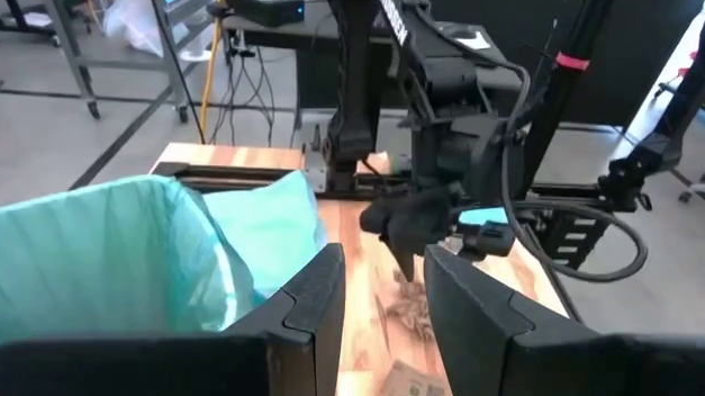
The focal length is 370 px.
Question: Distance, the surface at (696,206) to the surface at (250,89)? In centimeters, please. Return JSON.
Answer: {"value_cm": 334}

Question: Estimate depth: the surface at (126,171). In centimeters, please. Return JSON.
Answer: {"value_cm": 214}

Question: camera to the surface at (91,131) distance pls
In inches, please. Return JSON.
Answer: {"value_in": 98}

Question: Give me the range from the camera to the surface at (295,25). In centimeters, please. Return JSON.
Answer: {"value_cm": 93}

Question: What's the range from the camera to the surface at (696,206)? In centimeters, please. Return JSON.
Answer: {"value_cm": 233}

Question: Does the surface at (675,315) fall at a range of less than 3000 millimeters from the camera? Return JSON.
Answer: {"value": true}

